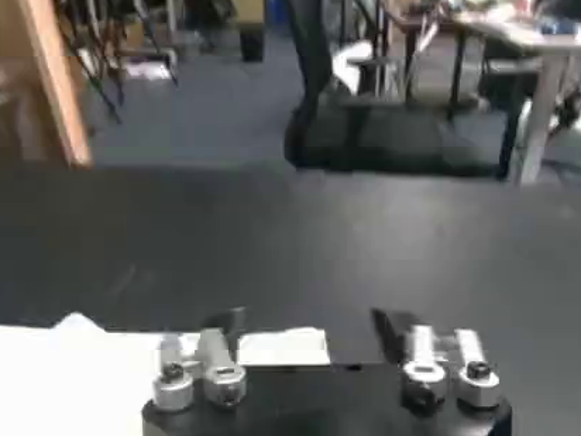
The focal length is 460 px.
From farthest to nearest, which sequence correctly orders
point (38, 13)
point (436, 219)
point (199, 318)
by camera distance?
point (38, 13) > point (436, 219) > point (199, 318)

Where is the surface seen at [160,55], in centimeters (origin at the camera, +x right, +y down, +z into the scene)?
(-137.8, -171.0, 479.7)

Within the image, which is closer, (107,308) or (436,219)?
(107,308)

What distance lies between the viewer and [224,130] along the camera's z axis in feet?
10.530

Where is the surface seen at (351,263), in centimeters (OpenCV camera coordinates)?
(4.8, 3.5, 35.9)

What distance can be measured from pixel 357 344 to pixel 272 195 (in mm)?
216

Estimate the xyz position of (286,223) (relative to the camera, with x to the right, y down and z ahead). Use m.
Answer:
(-0.003, 0.005, 0.415)

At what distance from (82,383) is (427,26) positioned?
6.437 ft

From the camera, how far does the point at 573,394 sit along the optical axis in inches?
9.73

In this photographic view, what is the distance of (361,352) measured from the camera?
0.278m

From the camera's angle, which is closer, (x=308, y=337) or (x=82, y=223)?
(x=308, y=337)

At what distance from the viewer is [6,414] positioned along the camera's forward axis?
238mm

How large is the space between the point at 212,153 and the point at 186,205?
2454mm

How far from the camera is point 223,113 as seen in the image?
3531mm

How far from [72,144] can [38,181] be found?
642mm

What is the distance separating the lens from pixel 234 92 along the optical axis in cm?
406.4

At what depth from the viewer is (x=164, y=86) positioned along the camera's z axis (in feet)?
13.870

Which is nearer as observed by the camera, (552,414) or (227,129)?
(552,414)

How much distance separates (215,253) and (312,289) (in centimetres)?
9.1

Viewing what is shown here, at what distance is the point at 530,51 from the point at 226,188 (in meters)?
1.124

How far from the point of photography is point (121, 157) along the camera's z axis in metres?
2.776

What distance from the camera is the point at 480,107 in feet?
11.165

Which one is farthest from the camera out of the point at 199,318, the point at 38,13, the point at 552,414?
the point at 38,13
